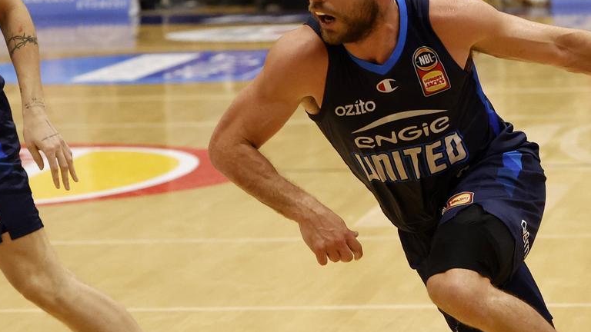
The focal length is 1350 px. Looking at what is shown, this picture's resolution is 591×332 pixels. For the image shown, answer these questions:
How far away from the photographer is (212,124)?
33.1ft

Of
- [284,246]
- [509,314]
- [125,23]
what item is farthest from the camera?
[125,23]

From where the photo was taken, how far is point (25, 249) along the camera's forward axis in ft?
13.3

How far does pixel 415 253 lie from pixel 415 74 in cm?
57

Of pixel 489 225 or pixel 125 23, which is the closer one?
pixel 489 225

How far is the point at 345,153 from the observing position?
398 centimetres

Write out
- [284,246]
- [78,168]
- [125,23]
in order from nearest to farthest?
[284,246]
[78,168]
[125,23]

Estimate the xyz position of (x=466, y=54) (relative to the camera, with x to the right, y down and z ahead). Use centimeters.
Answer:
(49, -32, 384)

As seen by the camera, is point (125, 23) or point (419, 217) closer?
point (419, 217)

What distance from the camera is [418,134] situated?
3815mm

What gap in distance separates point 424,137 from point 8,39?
52.1 inches

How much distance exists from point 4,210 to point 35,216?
0.12 m

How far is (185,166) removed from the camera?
873cm

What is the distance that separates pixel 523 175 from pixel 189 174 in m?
4.81

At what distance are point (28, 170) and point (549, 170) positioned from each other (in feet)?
10.5

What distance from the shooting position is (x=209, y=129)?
9.87m

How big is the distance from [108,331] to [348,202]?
3.59 m

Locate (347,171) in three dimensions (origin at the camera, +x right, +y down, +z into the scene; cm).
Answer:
(32, 4, 831)

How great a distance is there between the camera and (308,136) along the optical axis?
9.60m

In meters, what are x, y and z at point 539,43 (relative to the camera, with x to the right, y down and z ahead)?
(0.69, -0.35, 3.81)

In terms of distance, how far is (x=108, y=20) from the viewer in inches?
768

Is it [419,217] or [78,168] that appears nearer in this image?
[419,217]

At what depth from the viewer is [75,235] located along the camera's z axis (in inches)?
278
